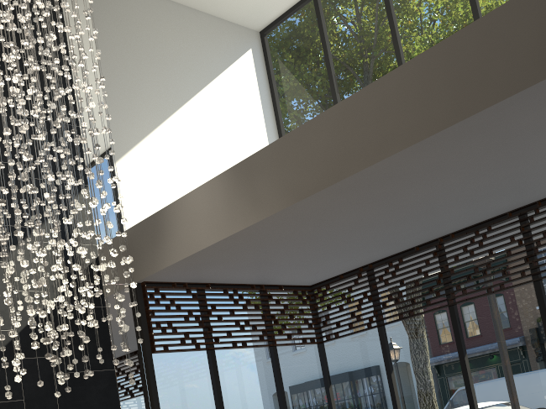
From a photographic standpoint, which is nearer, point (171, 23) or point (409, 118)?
point (409, 118)

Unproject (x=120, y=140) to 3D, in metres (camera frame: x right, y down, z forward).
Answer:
(-1.43, -0.58, 7.05)

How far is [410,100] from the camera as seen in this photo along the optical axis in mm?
4527

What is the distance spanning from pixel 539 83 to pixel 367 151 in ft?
3.76

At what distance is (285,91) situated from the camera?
28.6 ft

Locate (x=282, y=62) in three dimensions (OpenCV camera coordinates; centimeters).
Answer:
(11, -160, 879)

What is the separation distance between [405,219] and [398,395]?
207 cm

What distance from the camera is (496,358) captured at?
251 inches

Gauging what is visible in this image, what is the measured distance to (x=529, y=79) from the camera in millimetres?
3983

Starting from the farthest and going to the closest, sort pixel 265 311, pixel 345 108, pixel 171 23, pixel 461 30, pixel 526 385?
1. pixel 171 23
2. pixel 265 311
3. pixel 526 385
4. pixel 345 108
5. pixel 461 30

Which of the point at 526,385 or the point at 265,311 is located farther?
the point at 265,311

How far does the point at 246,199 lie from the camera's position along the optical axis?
217 inches

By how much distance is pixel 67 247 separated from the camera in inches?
208

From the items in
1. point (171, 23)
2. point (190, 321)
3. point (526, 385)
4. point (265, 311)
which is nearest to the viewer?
point (526, 385)

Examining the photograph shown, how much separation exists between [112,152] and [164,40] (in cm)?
304

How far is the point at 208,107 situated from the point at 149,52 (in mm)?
814

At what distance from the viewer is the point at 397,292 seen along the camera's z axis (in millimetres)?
7153

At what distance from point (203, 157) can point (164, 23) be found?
1.46 m

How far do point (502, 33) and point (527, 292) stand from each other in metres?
2.88

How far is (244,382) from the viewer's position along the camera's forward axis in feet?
23.0

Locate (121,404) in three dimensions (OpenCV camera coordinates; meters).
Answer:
(-1.30, 1.70, 6.01)

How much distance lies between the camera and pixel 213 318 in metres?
7.04
